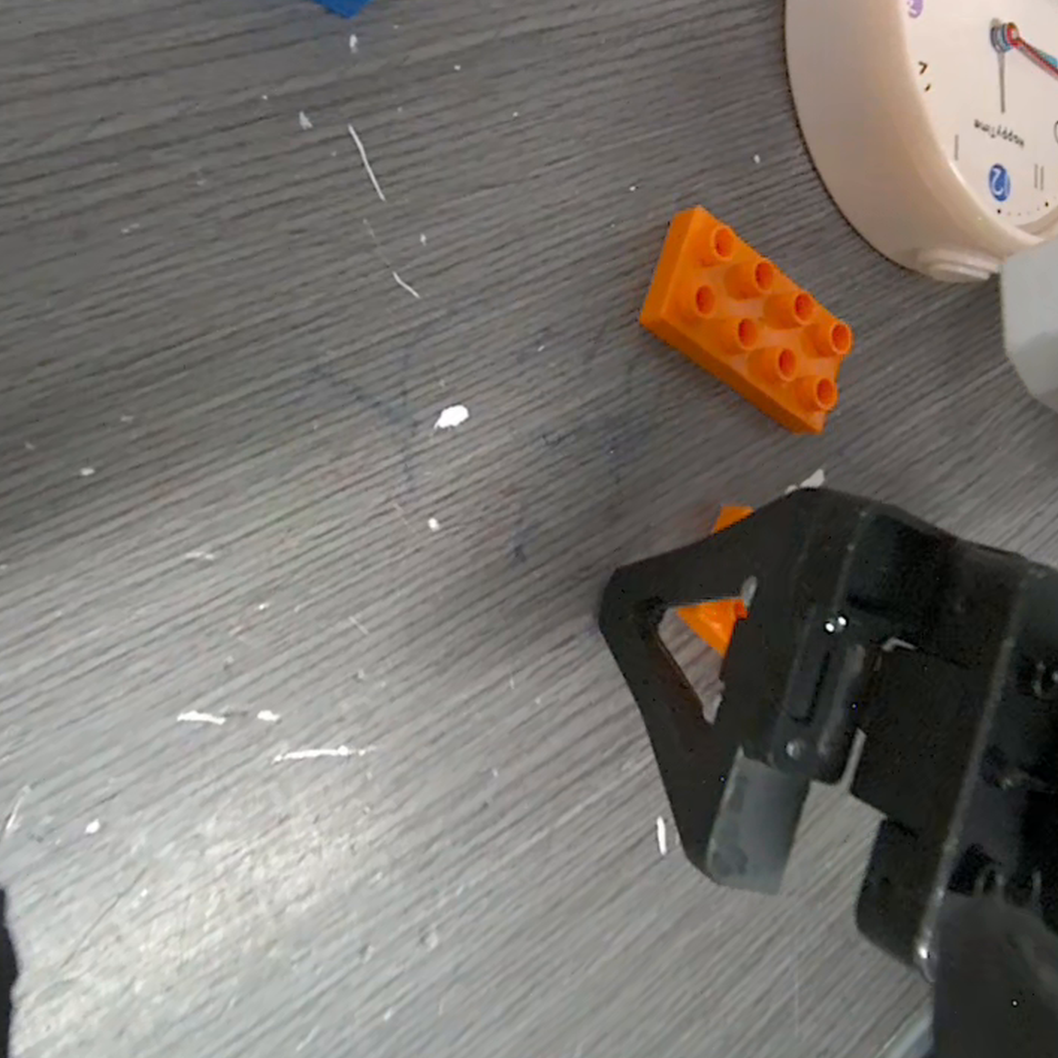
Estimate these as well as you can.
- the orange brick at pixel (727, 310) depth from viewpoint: 26.1 cm.
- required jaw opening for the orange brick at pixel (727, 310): 3.1 cm.
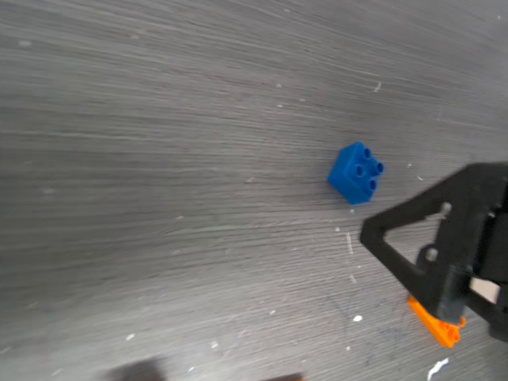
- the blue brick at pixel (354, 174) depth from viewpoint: 23.1 cm.
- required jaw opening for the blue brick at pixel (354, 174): 3.8 cm.
